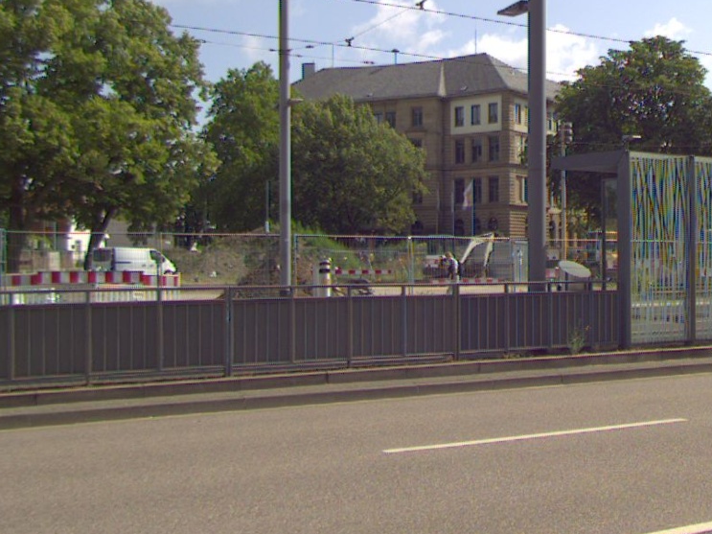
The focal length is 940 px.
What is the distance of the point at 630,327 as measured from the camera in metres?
13.0

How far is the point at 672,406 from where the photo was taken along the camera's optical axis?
8679mm

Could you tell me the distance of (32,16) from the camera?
184ft

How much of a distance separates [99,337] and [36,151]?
52.8m

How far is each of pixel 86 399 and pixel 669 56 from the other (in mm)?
73215

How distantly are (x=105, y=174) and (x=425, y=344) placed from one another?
166ft

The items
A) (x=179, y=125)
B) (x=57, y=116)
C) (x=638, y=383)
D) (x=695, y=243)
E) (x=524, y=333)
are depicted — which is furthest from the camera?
(x=179, y=125)

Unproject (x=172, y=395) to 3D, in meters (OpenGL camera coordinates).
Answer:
(-1.79, -1.23, -9.86)

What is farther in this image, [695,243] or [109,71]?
[109,71]

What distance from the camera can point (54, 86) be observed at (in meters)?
70.0

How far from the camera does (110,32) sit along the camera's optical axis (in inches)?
2455

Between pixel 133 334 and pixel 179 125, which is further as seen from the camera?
pixel 179 125

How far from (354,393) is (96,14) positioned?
58.1m

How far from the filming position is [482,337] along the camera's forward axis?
11926mm

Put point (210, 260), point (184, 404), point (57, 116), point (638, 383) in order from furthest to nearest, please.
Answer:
1. point (210, 260)
2. point (57, 116)
3. point (638, 383)
4. point (184, 404)

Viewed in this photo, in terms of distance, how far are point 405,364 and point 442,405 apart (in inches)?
83.8

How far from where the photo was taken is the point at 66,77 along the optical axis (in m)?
61.5

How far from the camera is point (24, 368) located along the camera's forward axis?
9.92 m

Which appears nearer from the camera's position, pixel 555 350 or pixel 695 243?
pixel 555 350

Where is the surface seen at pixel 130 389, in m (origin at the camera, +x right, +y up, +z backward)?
(-2.22, -1.19, -10.02)

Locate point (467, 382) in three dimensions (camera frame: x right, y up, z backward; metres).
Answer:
(1.33, -1.31, -11.13)

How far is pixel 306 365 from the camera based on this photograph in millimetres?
10883

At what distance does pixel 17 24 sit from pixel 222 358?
50438 mm
